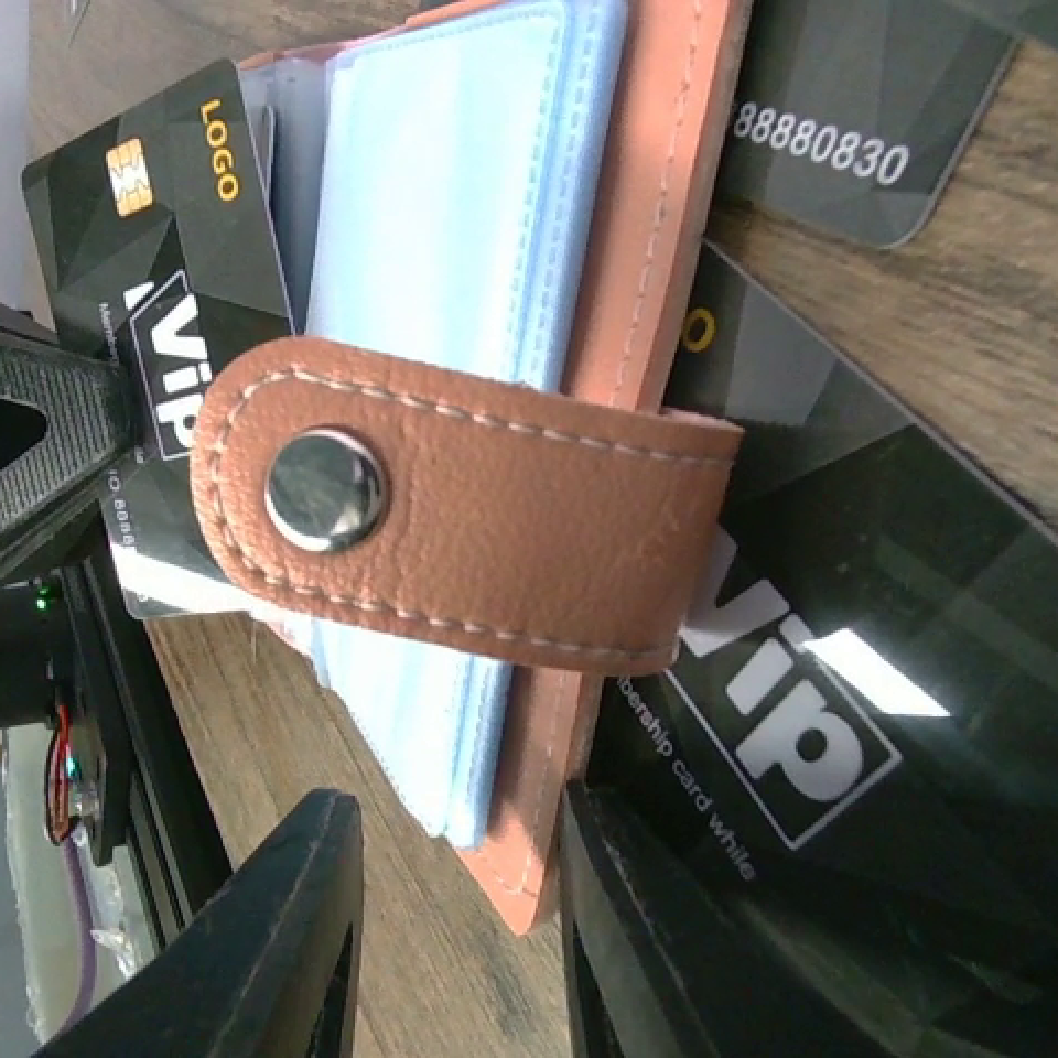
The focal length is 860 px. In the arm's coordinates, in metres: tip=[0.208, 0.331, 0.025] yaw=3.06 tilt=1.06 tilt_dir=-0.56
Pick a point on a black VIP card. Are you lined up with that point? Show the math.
Black VIP card: at (860, 93)
Spot straight below the gripper: (516, 826)
Gap right in the image: about 0.039 m
Gap up in the image: about 0.068 m
Image right, in the arm's axes = (cos(yaw), sin(yaw)) = (cos(3.06), sin(3.06)) = (-0.997, 0.082)
Image up, in the arm's axes = (-sin(yaw), cos(yaw)) = (-0.082, -0.997)
Move = gap right * image right + gap up * image up = 0.039 * (-0.997, 0.082) + 0.068 * (-0.082, -0.997) = (-0.044, -0.065) m
New position = tip + move = (0.208, 0.331) + (-0.044, -0.065) = (0.164, 0.266) m
Length of the move = sqrt((-0.044)^2 + (-0.065)^2) = 0.078 m
Lined up (within 0.02 m)? 0.078 >= 0.02, so no
